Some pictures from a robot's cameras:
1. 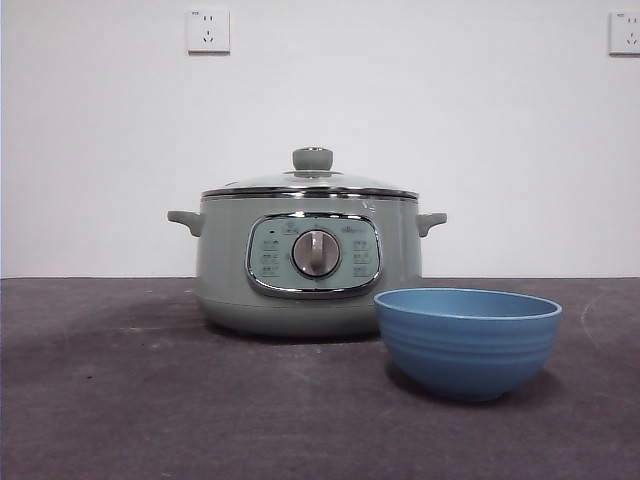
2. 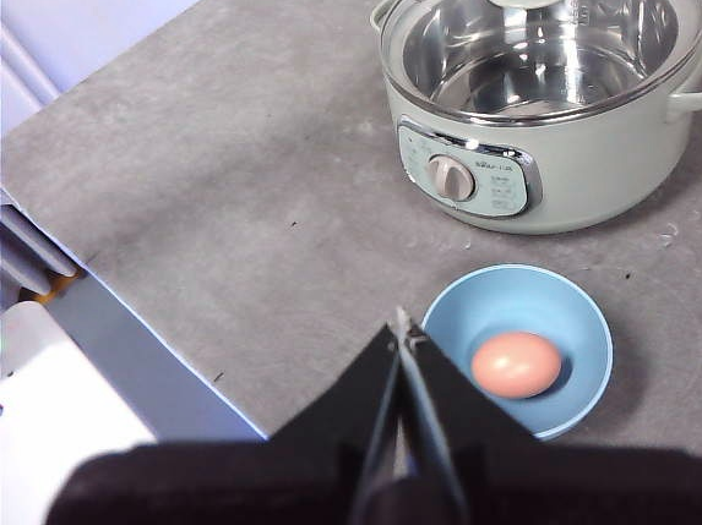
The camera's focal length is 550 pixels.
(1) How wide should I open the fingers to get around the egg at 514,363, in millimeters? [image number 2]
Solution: The egg at 514,363 has a width of 60 millimeters.
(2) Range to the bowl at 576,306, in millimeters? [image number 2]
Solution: From where the picture was taken, the bowl at 576,306 is about 370 millimeters away.
